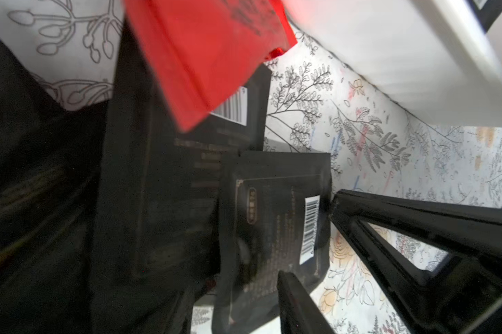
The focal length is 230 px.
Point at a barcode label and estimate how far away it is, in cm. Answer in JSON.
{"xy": [313, 200], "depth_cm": 13.2}
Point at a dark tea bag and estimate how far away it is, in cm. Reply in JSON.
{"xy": [274, 224], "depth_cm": 11.0}
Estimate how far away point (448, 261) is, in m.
0.11
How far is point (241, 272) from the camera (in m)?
0.10
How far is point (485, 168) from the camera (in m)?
0.31
